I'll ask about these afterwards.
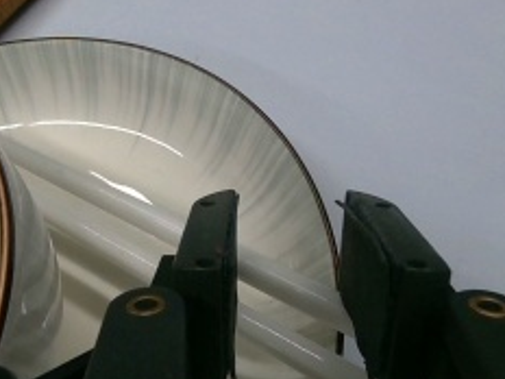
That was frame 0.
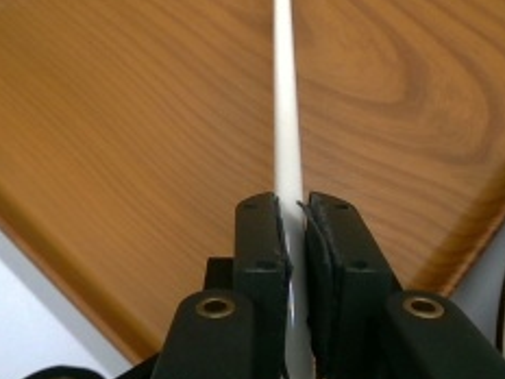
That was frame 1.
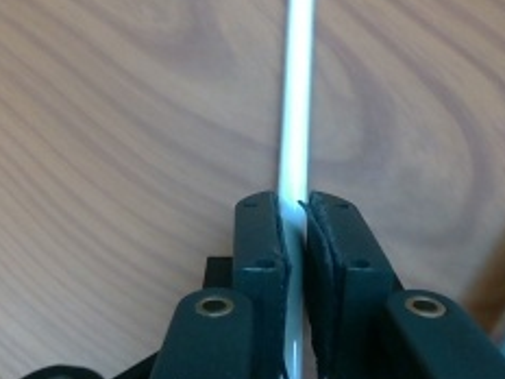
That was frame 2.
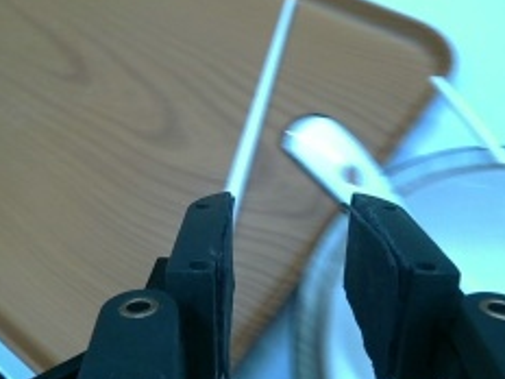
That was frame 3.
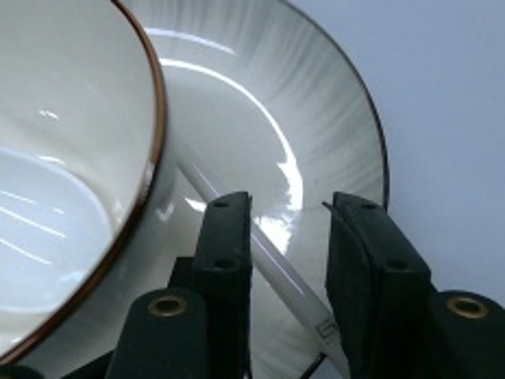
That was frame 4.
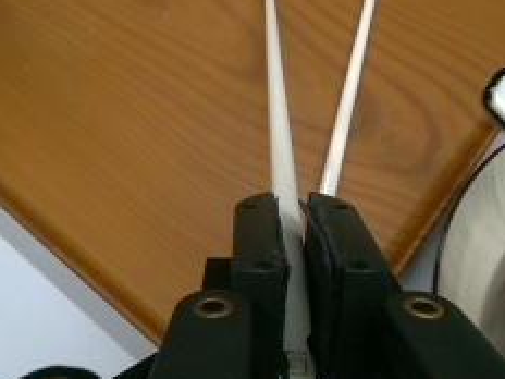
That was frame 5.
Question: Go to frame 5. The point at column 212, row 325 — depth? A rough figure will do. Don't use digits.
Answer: Seven centimetres

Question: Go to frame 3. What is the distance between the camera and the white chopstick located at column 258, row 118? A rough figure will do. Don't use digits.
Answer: Twenty-five centimetres

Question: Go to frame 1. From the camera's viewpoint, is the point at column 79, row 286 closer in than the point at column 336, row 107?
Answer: Yep

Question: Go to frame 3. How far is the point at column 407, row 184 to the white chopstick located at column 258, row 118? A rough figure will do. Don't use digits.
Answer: Twelve centimetres

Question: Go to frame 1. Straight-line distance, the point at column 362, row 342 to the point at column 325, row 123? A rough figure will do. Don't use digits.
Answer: Ten centimetres

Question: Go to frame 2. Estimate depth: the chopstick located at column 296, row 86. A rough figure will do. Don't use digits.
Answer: Twelve centimetres

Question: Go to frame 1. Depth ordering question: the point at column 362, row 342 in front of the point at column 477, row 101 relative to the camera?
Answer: Yep

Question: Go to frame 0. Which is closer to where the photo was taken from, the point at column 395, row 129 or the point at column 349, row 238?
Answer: The point at column 349, row 238

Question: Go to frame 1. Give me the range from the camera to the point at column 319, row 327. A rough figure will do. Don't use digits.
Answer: Eight centimetres

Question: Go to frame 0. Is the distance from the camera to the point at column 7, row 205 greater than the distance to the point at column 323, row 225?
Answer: Nope

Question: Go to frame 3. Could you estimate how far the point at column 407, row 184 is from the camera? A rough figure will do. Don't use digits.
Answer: Fourteen centimetres

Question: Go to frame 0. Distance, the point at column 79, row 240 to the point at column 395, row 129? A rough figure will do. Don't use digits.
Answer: Twelve centimetres

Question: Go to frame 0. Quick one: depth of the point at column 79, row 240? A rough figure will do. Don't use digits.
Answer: Fifteen centimetres

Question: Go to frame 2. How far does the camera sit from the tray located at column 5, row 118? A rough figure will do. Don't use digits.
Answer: Twelve centimetres

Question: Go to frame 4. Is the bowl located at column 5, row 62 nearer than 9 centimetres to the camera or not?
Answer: Nope

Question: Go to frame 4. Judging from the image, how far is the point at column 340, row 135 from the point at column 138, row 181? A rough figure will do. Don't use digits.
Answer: Seven centimetres

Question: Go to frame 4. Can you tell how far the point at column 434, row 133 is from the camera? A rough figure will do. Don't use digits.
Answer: Eighteen centimetres

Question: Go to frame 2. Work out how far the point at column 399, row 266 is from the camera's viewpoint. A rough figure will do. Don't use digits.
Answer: Eleven centimetres

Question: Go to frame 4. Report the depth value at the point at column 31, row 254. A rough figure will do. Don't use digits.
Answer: Thirteen centimetres

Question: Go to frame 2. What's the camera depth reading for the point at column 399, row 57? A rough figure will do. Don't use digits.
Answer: Thirteen centimetres

